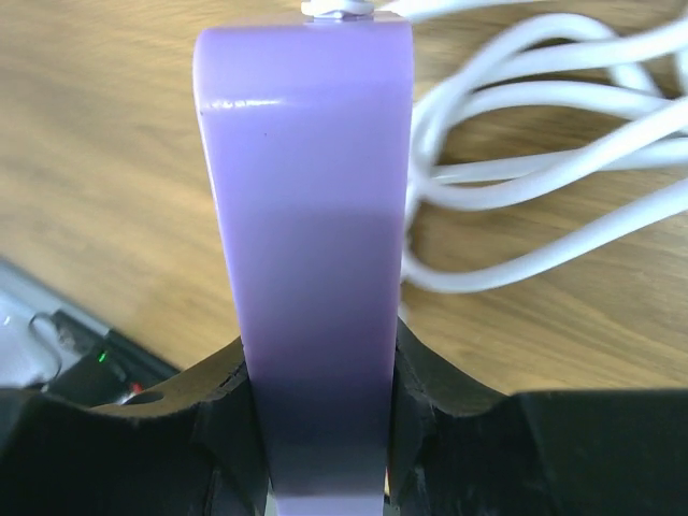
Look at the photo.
Relative to the camera, pixel (162, 238) sits at a depth of 300 mm.
Along the camera's viewing axis, pixel (75, 300) is 456 mm out.
The distance between the lens and pixel (39, 215) is 385 mm.
The estimated depth of pixel (644, 91) from the camera is 125 mm.
